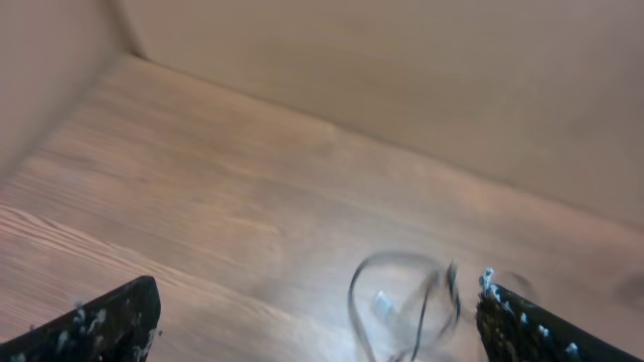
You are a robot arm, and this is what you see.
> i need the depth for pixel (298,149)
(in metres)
0.655 m
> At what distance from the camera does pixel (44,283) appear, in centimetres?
49.4 cm
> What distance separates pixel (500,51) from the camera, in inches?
17.8 in
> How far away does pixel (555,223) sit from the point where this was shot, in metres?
0.640 m
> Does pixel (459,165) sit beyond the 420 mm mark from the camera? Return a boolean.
true
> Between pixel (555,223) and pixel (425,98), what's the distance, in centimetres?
37.2 cm
